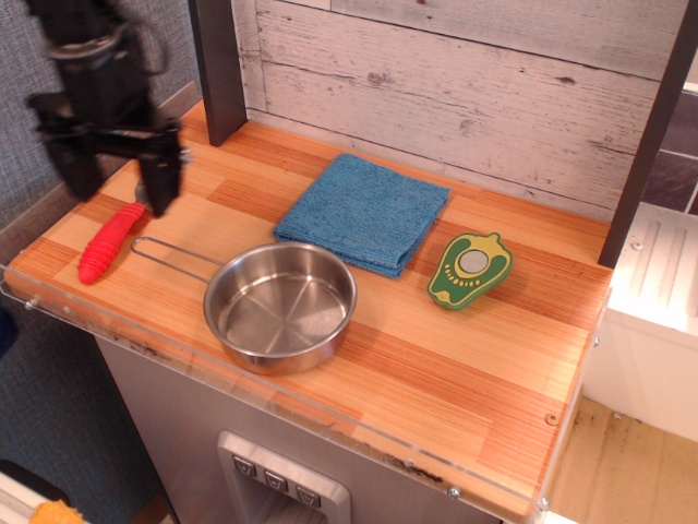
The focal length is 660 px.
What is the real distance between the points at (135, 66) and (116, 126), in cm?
3.9
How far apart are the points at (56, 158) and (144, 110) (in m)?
0.068
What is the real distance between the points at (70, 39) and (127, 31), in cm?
3.6
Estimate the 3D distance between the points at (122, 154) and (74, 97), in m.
0.043
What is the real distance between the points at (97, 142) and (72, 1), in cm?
9.0
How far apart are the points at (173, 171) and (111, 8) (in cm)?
10.5
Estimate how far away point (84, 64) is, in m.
0.353
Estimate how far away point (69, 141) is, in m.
0.406
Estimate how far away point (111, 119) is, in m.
0.376
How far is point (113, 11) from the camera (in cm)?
34.7
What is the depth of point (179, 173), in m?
0.415
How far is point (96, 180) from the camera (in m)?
0.440
